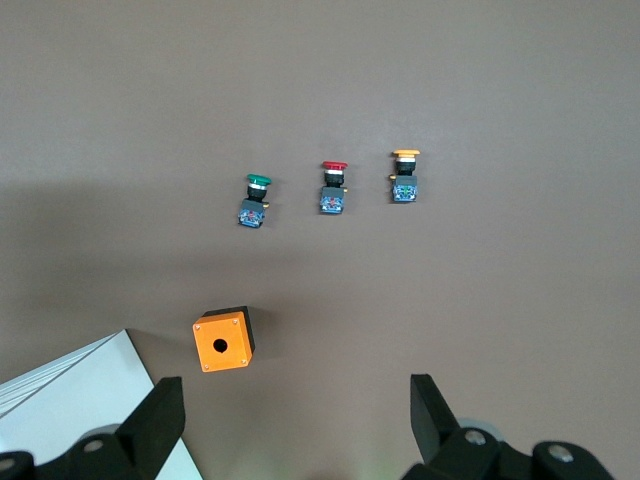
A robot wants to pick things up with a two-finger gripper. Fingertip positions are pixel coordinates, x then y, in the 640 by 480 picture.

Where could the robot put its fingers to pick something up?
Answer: [[316, 186], [350, 189]]

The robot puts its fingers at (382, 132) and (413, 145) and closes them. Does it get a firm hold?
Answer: No

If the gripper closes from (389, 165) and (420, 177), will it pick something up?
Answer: Yes

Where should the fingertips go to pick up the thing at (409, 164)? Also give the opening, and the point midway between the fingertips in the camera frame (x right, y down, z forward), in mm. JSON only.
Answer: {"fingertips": [[386, 174], [420, 177]], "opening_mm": 54, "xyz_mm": [125, -101, 596]}

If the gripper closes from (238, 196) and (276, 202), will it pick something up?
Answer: Yes

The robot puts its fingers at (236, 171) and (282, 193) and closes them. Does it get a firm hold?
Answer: Yes

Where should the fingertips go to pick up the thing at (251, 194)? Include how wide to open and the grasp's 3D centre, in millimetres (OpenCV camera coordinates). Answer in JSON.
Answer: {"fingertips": [[239, 196], [275, 205]], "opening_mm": 59, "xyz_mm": [-101, -63, 606]}

